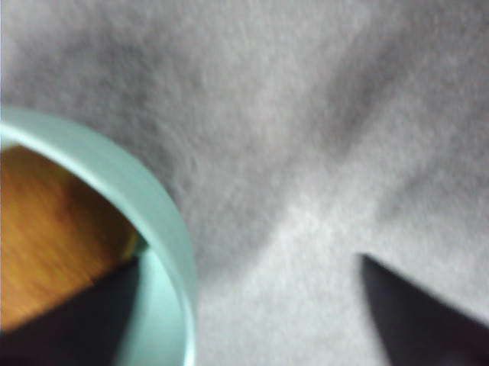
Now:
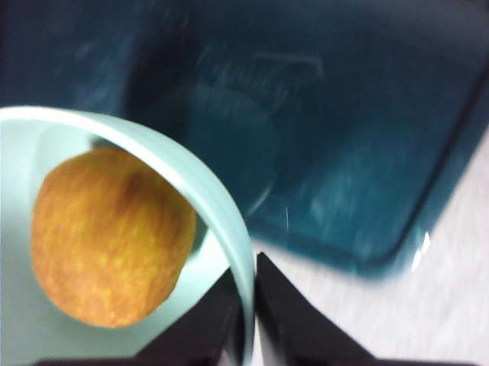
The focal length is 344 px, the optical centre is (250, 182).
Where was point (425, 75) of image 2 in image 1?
out of view
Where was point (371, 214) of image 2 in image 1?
out of view
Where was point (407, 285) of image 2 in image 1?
out of view
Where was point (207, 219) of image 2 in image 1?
moved
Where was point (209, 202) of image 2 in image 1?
moved
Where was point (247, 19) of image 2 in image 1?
out of view
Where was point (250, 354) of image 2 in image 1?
moved
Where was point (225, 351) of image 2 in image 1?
on the gripper
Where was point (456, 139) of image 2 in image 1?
out of view
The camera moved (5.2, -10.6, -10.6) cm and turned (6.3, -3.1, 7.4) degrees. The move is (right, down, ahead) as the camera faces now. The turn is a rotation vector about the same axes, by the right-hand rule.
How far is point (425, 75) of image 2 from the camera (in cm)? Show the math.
Match in image 1: out of view, so can't triangulate
Estimated depth ≈ 17.2 cm
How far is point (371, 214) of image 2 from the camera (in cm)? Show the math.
Match in image 1: out of view, so can't triangulate
Estimated depth ≈ 19.4 cm
